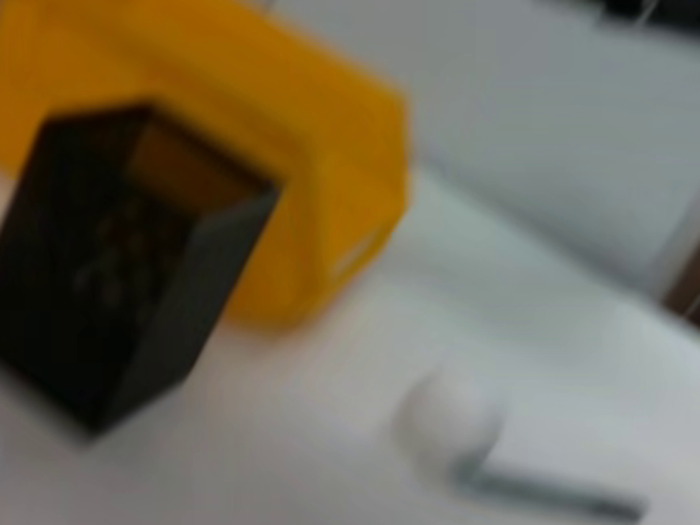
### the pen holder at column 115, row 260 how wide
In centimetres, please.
To fit around the pen holder at column 115, row 260, the fingers should spread 9.7 cm.

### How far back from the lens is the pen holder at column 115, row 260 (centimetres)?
The range from the camera to the pen holder at column 115, row 260 is 35.9 cm.

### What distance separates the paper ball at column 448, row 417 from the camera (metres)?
The distance from the camera to the paper ball at column 448, row 417 is 0.462 m.

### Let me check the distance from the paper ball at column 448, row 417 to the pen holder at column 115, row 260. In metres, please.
The pen holder at column 115, row 260 lies at a distance from the paper ball at column 448, row 417 of about 0.183 m.

